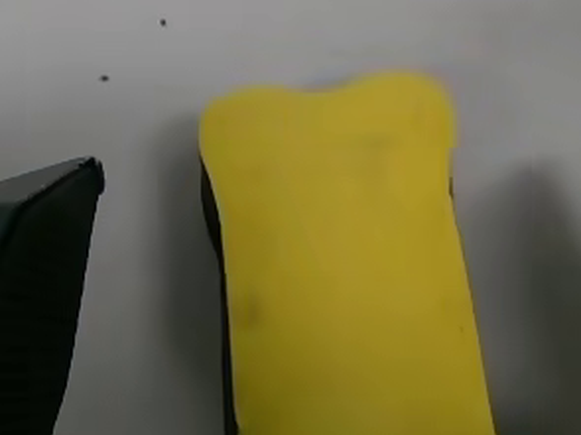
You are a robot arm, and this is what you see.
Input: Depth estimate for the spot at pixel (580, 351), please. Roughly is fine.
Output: 4 in
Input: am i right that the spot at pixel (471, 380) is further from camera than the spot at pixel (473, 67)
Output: nope
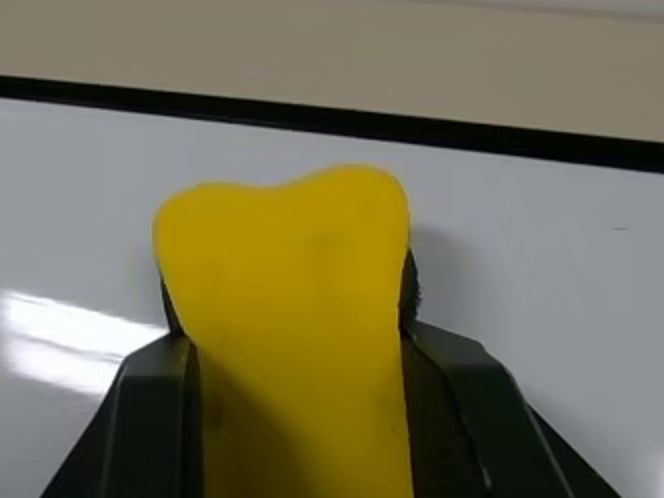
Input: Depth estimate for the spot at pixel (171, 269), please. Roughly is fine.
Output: 4 in
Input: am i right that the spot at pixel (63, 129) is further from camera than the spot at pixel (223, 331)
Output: yep
